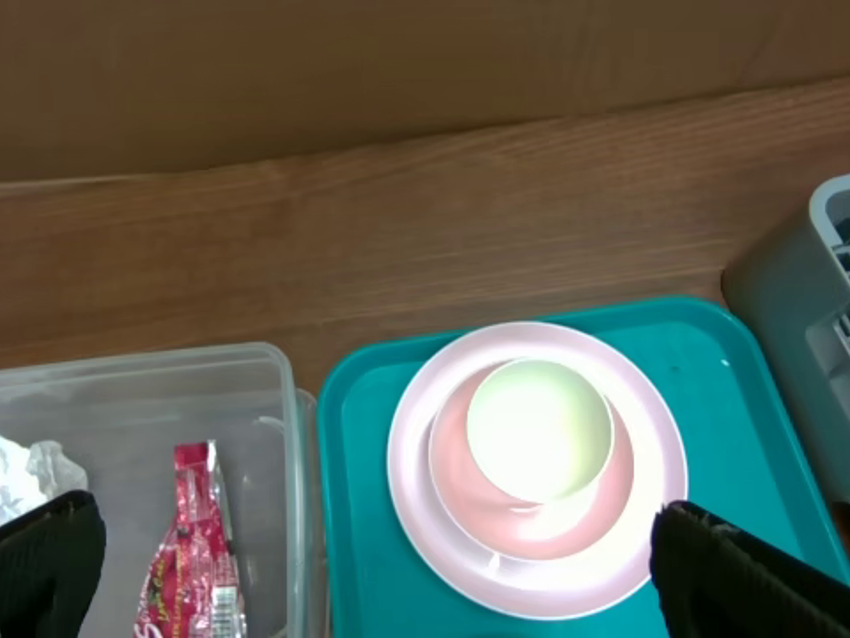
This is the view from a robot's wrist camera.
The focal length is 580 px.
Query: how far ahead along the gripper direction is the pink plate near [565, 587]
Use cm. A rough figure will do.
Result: 17 cm.
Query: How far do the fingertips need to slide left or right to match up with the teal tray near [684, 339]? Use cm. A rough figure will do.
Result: Right by 21 cm.
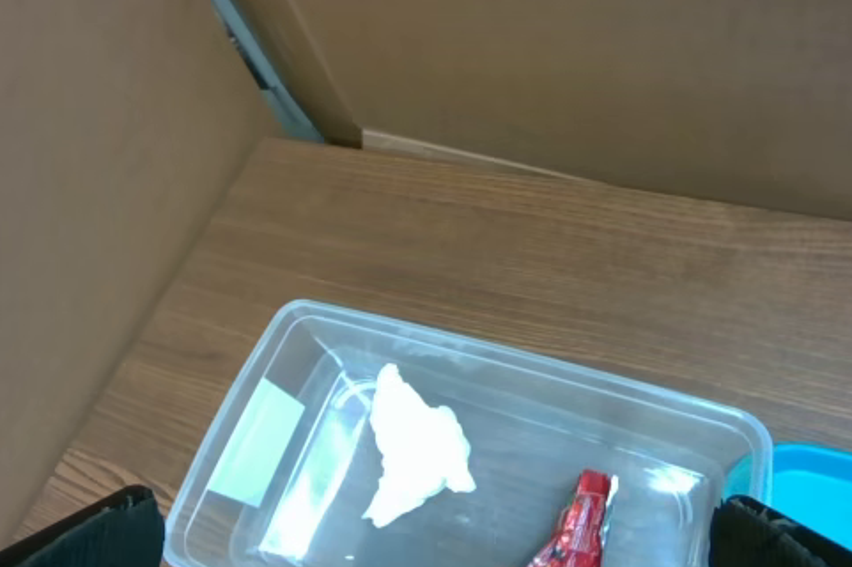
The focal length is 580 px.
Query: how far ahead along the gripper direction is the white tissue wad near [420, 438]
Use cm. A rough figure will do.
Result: 25 cm.
